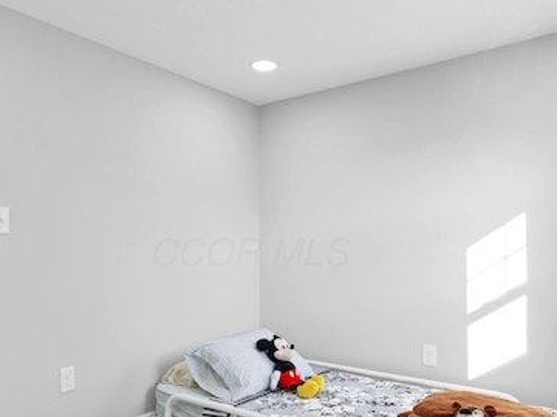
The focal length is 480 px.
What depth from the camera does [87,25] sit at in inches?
100

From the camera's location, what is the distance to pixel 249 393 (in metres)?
2.60

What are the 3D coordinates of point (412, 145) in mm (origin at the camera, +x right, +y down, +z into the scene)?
(854, -392, 3205)

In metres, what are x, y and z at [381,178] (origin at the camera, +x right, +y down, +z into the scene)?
(0.69, -0.19, 3.32)

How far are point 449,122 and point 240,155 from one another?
1.51 m

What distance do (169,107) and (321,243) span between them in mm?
1421

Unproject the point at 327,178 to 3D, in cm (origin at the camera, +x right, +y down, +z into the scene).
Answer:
(35, -21, 355)

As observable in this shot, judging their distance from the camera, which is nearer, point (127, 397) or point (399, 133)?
point (127, 397)

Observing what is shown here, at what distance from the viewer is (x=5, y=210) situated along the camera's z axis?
2.25 metres

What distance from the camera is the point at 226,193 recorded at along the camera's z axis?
359cm

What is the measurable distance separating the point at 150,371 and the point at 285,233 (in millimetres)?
1444

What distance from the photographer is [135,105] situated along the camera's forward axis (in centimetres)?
295

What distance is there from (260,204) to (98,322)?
1.68 m

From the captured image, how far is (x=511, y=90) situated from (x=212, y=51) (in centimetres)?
173

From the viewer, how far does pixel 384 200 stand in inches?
129

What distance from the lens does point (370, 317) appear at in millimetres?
3268

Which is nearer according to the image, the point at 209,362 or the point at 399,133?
the point at 209,362

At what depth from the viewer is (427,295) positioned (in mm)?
3058

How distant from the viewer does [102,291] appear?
8.73 feet

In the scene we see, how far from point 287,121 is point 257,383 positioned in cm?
203
